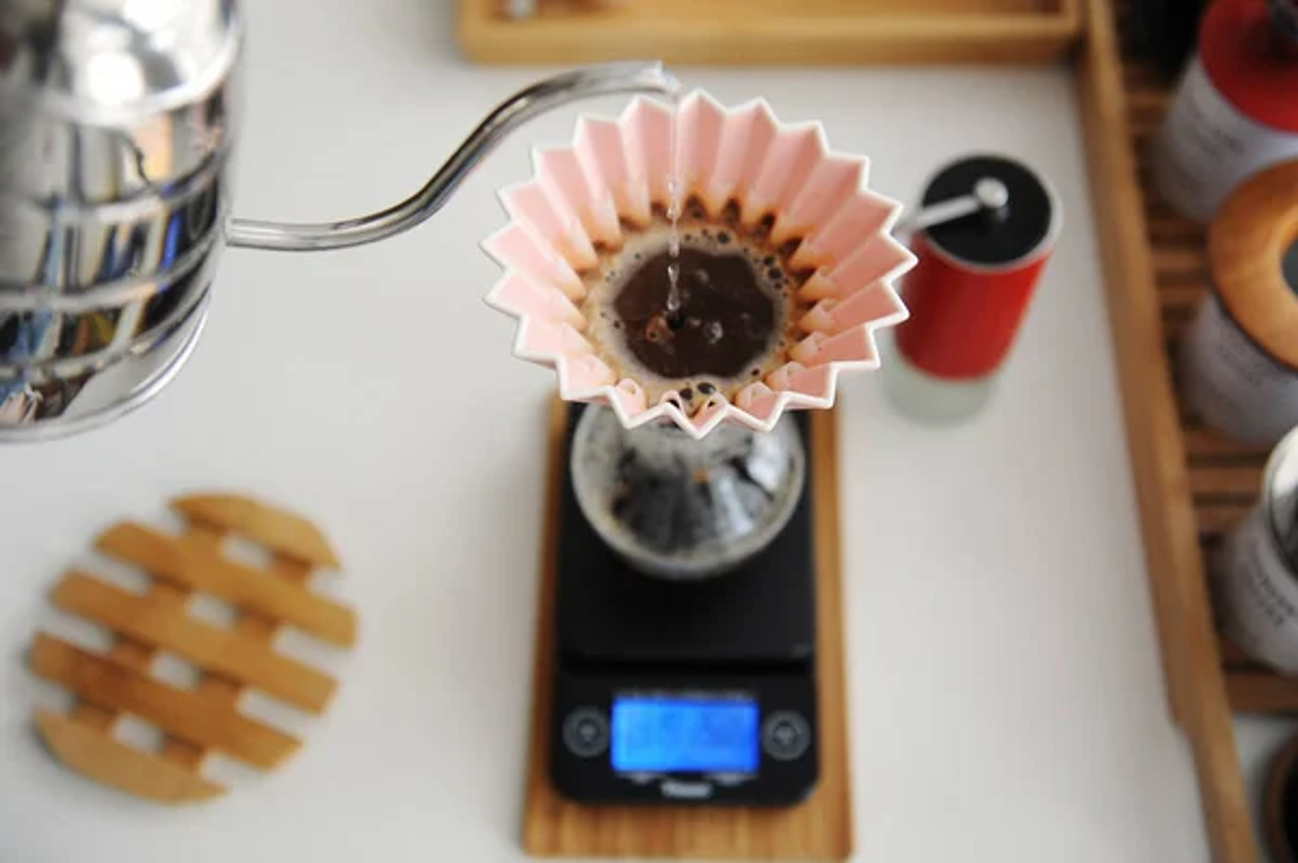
deeper object, the slatted wooden trivet seen at column 195, row 647 vs the kettle spout seen at column 459, row 158 ... slatted wooden trivet
the digital kitchen scale seen at column 682, row 673 depth (from camera) (cm) ... 85.3
the spot at column 665, row 630 camera distance (cm) ... 85.3
depth reading for the pink origami coffee dripper seen at column 712, row 178 (cm) ... 77.6
estimated 3D distance, the slatted wooden trivet seen at column 195, row 647 to the kettle spout seen at column 459, row 158 (cm) ... 28.4
the spot at column 1180, row 721 observed depth (cm) ... 86.7
depth of the spot at column 1024, row 727 (cm) ... 86.9
